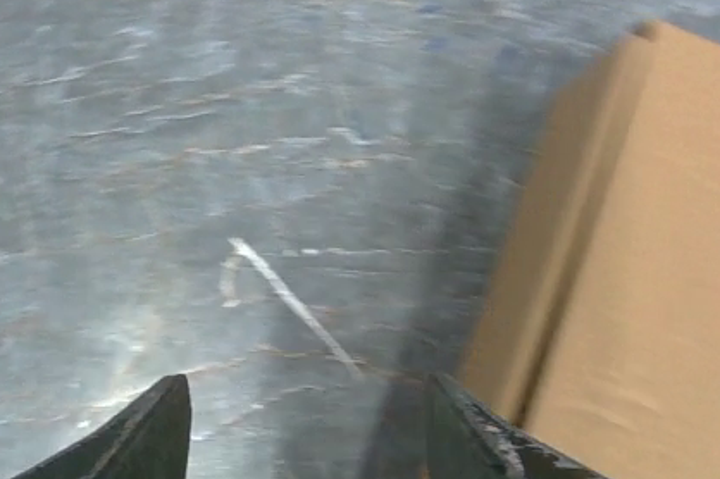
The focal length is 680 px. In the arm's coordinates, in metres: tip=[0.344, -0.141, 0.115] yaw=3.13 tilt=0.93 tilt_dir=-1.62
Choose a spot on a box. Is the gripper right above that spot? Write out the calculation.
Box: at (667, 314)
Spot straight below the gripper: (287, 371)
Gap right in the image ~ 0.104 m
Gap up in the image ~ 0.017 m
Image right, in the arm's axes = (cos(yaw), sin(yaw)) = (cos(3.13), sin(3.13)) = (-1.000, 0.012)
Image up, in the arm's axes = (-sin(yaw), cos(yaw)) = (-0.012, -1.000)
Move = gap right * image right + gap up * image up = 0.104 * (-1.000, 0.012) + 0.017 * (-0.012, -1.000) = (-0.104, -0.016) m
New position = tip + move = (0.344, -0.141) + (-0.104, -0.016) = (0.240, -0.157) m
Length of the move = sqrt((-0.104)**2 + (-0.016)**2) = 0.105 m
Lined up (within 0.02 m)? 0.105 >= 0.02, so no
